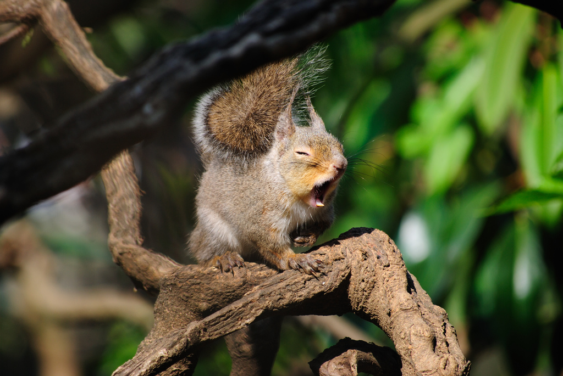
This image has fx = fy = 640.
Give me the depth of the green leaf at (447, 159).

Depth: 30.2 in.

Give me the depth of the squirrel at (264, 168).

Depth: 19.9 in.

Give me the depth of the spot at (448, 95).

Depth: 30.2 in.

Give me the depth of the spot at (210, 192).

Depth: 21.0 in.

